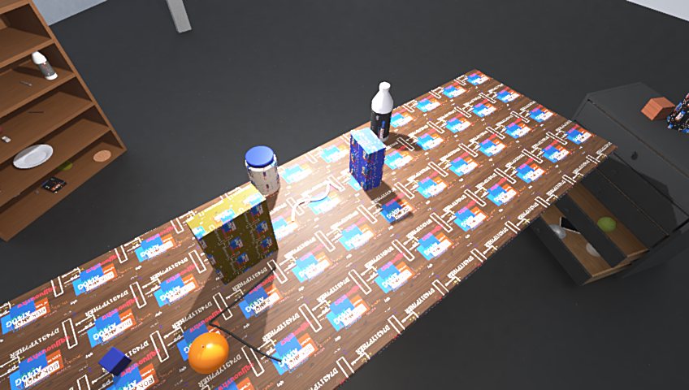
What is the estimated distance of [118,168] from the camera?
2.02m

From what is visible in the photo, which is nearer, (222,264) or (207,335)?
(207,335)

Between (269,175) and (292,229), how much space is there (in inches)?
6.68

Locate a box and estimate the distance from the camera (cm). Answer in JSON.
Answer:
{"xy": [235, 233], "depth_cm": 77.2}

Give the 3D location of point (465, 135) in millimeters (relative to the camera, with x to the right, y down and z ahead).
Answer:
(432, -214, 1245)

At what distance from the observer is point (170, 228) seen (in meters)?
0.97

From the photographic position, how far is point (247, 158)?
971 mm

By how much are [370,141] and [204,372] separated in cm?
68.0

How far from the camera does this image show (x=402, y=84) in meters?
2.61

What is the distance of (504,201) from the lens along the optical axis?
3.458 ft

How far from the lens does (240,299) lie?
2.765 ft

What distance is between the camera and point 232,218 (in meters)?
0.74

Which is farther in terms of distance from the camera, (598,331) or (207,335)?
(598,331)

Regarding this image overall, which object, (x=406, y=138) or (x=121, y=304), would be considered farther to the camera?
(x=406, y=138)

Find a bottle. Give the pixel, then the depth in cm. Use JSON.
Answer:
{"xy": [382, 113], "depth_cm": 112.1}

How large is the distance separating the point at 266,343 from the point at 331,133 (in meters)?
1.63

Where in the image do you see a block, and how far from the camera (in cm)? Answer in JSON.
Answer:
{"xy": [114, 361], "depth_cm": 72.0}

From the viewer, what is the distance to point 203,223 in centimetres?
72.7

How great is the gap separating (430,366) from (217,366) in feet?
3.09

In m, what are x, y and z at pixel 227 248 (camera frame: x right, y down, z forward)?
(-0.265, 0.120, 0.784)
